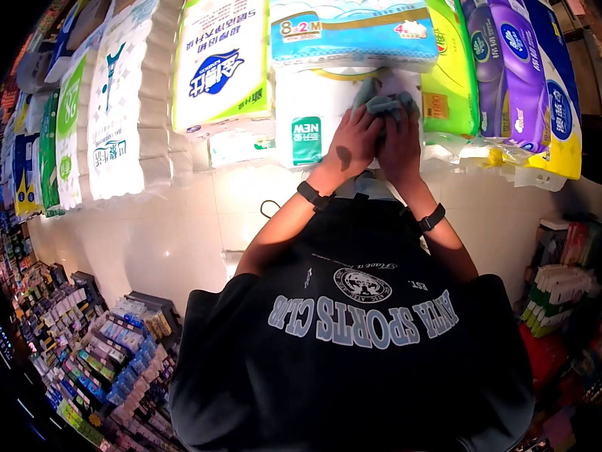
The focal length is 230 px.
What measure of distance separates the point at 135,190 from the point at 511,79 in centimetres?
91.8

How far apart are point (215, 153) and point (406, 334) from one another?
91.0cm

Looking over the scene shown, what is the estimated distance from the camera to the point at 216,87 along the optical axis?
0.418m

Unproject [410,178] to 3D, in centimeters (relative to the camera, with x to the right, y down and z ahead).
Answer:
(20.3, -8.9, 39.1)

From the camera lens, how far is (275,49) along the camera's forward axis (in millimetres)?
329

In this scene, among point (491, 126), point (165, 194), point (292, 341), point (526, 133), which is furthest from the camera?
point (165, 194)

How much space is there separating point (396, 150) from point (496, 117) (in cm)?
25.1

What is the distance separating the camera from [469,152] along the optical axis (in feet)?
2.050

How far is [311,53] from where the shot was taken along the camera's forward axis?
1.076 feet

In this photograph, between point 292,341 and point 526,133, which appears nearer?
point 292,341

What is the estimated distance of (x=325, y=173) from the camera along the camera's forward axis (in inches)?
15.82

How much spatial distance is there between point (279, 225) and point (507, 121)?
49.7cm

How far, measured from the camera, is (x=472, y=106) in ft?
1.233

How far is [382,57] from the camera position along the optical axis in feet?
1.045

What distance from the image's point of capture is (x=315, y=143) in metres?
0.453

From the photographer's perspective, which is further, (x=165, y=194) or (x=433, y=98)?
(x=165, y=194)

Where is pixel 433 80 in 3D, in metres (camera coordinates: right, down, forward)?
(0.285, -0.330, 0.379)

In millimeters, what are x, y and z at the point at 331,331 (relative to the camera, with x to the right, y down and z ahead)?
(27, 102, 207)

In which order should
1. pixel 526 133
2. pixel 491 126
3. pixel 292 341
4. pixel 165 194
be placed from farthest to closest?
1. pixel 165 194
2. pixel 491 126
3. pixel 526 133
4. pixel 292 341

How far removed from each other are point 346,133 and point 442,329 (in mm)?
358

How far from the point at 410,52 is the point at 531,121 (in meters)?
0.287

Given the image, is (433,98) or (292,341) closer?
(292,341)

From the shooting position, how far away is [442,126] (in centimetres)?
41.1
